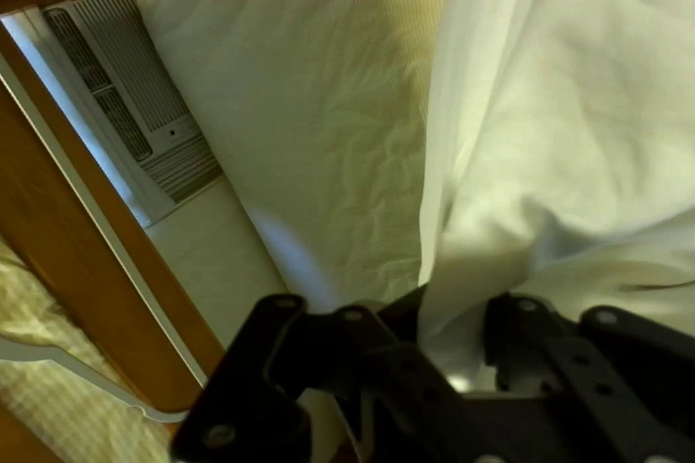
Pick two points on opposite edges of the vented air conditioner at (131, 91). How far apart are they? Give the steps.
True span ≈ 28.5 cm
Endpoints: (83, 120), (166, 72)
Span in pixels = √((166 - 83)² + (120 - 72)²) = 96 px
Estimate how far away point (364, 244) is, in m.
1.42
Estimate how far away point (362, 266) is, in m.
1.50
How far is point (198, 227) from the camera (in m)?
1.59
